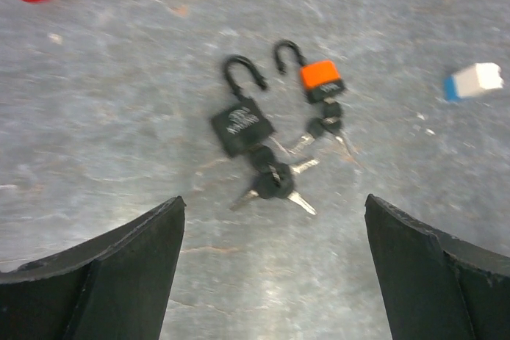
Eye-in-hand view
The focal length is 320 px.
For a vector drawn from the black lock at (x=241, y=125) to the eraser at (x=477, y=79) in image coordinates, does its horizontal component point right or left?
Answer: Right.
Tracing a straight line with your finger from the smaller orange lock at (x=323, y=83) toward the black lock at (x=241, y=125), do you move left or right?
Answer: Left.
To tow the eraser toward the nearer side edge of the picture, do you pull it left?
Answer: No.
